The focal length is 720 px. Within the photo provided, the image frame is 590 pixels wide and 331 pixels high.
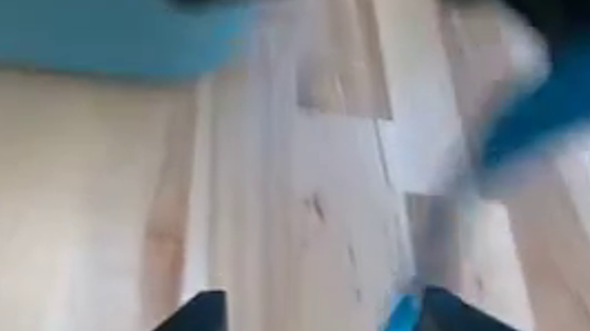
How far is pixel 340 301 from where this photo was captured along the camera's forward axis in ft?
0.86

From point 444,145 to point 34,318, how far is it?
186mm

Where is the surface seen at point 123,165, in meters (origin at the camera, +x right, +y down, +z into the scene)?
(-0.068, 0.000, 0.284)

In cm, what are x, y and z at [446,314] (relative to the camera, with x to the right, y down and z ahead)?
(2.0, 1.9, 9.4)

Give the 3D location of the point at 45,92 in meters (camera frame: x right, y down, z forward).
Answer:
(-0.106, -0.031, 0.302)

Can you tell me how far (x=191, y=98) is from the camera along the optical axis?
31.4 centimetres

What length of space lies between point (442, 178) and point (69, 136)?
156mm

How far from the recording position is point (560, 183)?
1.048ft

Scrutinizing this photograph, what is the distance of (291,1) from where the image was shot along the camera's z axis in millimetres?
370

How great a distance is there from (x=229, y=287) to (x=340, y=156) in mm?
81

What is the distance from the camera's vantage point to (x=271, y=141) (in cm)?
30.7

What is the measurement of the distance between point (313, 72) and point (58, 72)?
115 mm

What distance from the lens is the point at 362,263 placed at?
274 mm

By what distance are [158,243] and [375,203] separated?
0.293 feet

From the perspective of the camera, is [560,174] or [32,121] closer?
[32,121]

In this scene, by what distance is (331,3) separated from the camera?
1.230ft

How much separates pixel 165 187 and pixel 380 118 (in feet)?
0.34

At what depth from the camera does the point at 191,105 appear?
0.31 m

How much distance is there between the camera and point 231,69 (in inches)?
12.99
